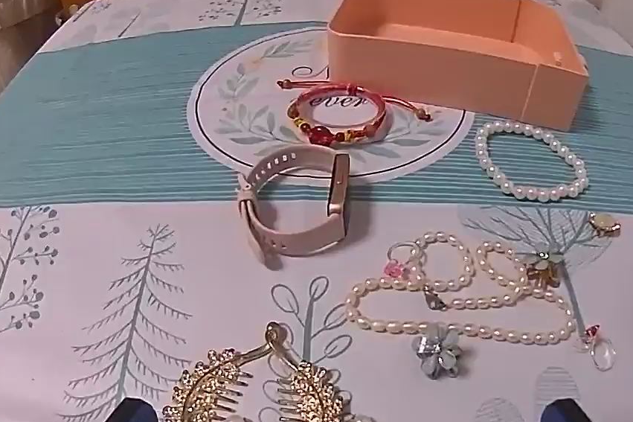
Would the pink-strapped watch make it through a 2.1 centimeters-wide passage?
Answer:
no
Camera-wise, the peach box or the pink-strapped watch, which is closer? Reply in plain English.
Answer:
Of the pink-strapped watch and the peach box, the one nearer the lens is the pink-strapped watch.
How distant is the pink-strapped watch near x=323, y=236 from the peach box near x=459, y=68? Reply in plain English.
Answer:
Taking depth into account, the peach box near x=459, y=68 and the pink-strapped watch near x=323, y=236 are 15 centimeters apart.
